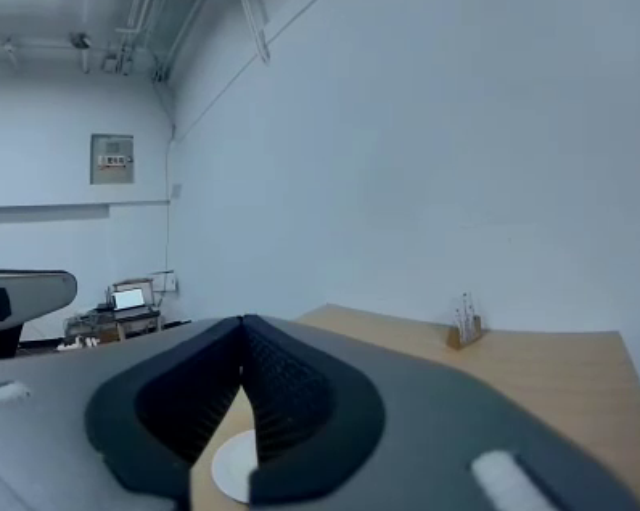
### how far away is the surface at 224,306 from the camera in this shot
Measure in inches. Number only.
67.0

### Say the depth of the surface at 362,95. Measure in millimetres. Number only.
771

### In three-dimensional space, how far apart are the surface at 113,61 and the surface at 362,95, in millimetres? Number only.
2459

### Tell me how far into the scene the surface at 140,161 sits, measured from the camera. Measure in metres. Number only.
1.805

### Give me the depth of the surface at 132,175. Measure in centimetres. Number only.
177.1

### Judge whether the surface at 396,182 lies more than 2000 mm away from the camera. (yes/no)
No.

